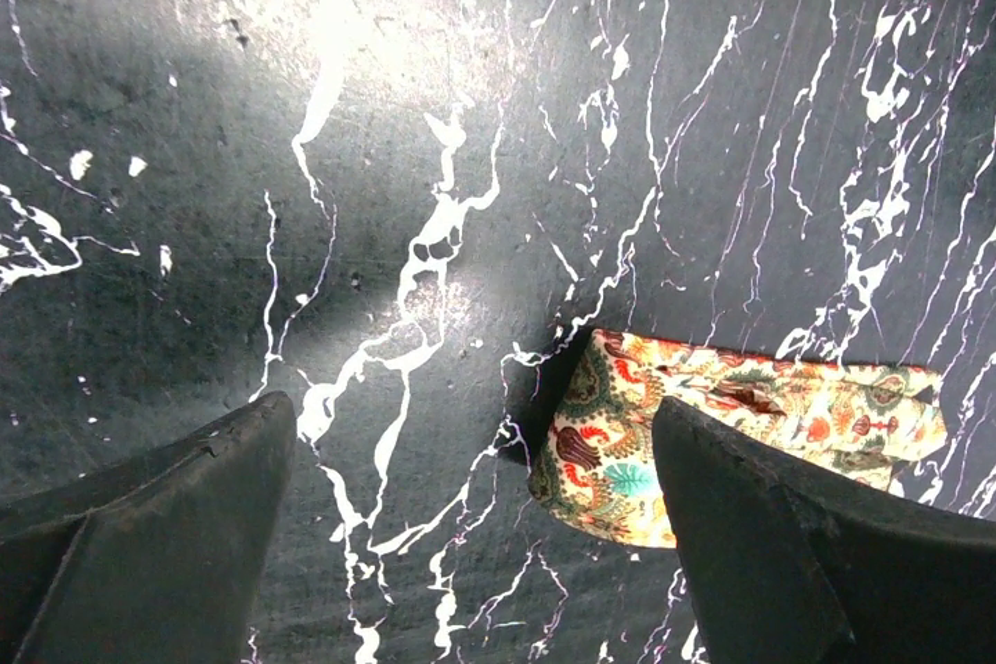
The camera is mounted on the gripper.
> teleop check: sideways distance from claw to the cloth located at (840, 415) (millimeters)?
right: 178
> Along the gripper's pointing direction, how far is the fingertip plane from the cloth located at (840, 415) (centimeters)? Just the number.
7.5
